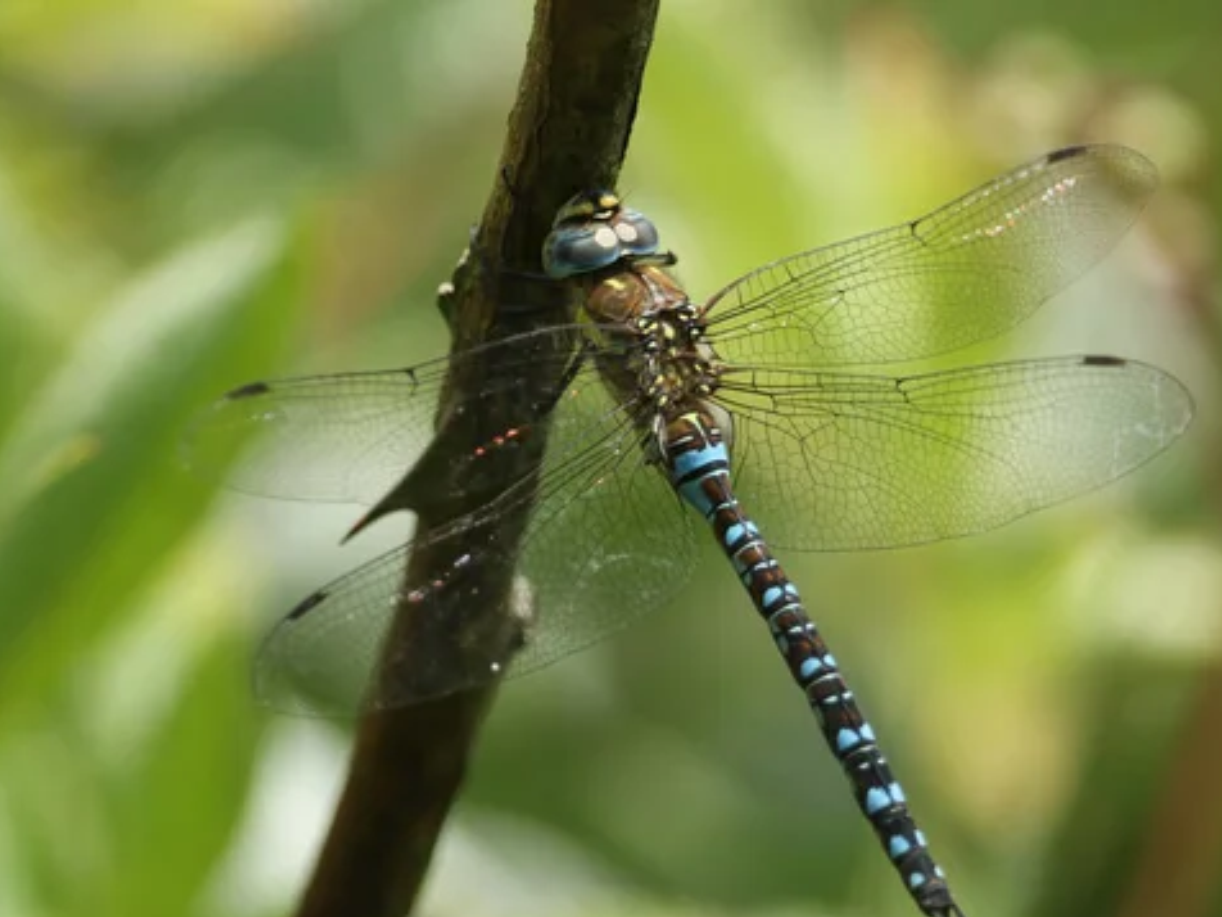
From the viewpoint of this photo, the perched dragonfly at x=732, y=432 is 22.4 cm away.
